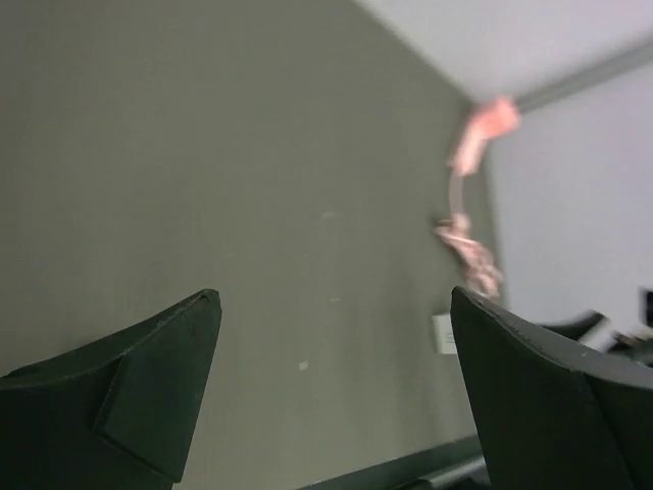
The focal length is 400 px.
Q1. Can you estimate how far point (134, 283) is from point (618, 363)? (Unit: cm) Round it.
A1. 33 centimeters

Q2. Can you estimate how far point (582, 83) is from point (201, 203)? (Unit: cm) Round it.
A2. 87 centimeters

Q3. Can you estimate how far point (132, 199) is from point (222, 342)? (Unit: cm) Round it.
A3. 15 centimeters

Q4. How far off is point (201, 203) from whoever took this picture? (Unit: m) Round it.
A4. 0.38 meters

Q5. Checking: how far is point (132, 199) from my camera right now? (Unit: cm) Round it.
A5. 33 centimeters

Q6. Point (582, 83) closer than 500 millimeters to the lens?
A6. nope

